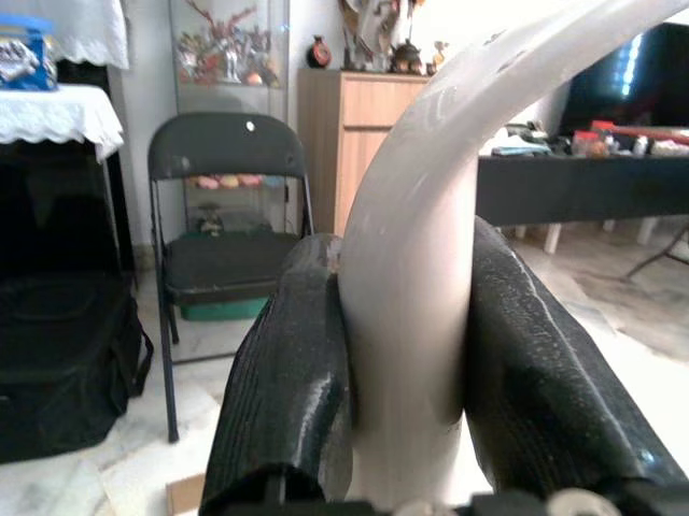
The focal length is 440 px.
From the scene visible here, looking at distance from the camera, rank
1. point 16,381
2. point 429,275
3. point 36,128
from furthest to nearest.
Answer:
point 36,128 → point 16,381 → point 429,275

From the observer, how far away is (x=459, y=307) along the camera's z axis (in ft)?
0.213

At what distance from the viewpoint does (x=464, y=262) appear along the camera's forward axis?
0.063 m

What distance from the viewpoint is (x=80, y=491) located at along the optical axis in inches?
35.47

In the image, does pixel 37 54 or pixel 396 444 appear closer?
pixel 396 444

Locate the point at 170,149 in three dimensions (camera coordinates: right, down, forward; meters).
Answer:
(-0.460, -0.263, 1.094)

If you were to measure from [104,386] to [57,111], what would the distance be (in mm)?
696

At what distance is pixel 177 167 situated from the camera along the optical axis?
109.6cm

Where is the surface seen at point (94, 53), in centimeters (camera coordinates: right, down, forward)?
(-74.6, -58.1, 123.7)

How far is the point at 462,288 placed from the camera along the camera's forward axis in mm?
65

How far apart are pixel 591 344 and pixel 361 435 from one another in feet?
0.127

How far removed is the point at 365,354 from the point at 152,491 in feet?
3.507

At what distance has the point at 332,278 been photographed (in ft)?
0.223

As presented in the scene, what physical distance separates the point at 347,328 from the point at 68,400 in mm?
1091

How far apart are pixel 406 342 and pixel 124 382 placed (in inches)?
47.41

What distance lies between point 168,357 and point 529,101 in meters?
1.115

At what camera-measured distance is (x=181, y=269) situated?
98.4cm

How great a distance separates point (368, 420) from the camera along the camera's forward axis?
2.81 inches

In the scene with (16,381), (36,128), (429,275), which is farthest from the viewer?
(36,128)

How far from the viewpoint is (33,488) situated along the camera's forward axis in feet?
2.953

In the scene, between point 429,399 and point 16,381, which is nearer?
point 429,399

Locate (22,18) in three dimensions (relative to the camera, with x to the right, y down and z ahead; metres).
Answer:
(-0.796, -0.566, 1.034)

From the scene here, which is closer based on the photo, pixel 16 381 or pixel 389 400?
pixel 389 400
